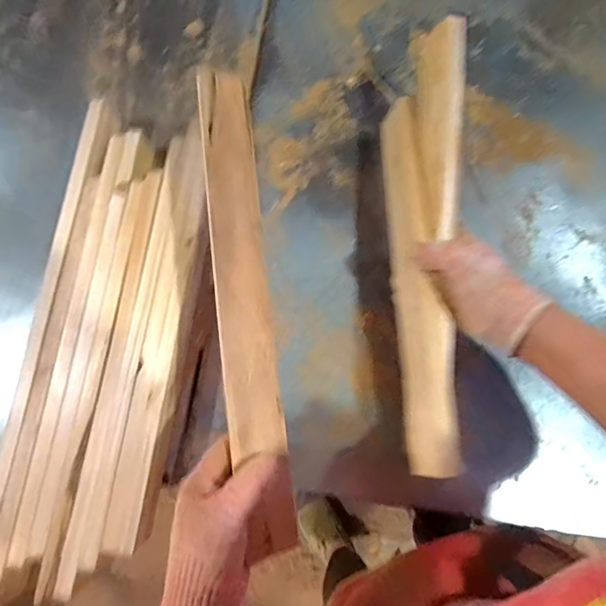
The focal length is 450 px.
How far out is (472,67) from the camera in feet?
2.15

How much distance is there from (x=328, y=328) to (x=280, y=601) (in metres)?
0.96

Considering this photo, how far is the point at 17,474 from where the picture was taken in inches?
19.37

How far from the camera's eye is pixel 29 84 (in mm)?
647

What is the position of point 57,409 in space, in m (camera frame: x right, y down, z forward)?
(-0.278, 0.121, 0.509)

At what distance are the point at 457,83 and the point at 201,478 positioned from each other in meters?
0.47

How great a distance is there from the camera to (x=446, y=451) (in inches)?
16.47

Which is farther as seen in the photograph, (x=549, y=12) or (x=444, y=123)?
(x=549, y=12)

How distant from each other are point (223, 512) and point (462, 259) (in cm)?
31.0

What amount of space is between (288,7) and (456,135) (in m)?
0.36

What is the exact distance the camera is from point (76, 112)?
641 millimetres

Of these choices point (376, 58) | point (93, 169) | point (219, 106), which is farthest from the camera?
point (376, 58)

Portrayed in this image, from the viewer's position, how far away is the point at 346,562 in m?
1.05

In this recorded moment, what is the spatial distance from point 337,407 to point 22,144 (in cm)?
56.0

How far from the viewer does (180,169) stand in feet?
1.82

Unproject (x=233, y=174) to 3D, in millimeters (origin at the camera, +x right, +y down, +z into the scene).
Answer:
(-69, -127, 443)

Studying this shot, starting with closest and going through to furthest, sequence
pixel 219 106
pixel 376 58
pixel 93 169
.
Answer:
1. pixel 219 106
2. pixel 93 169
3. pixel 376 58

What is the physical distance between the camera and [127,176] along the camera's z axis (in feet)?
1.84

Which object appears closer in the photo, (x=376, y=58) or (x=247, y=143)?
(x=247, y=143)

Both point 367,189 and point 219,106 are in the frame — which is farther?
point 367,189

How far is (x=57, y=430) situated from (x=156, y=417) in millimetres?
112

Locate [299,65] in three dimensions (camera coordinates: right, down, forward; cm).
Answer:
(-0.4, -34.0, 64.4)

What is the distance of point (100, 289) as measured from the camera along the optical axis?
537 millimetres
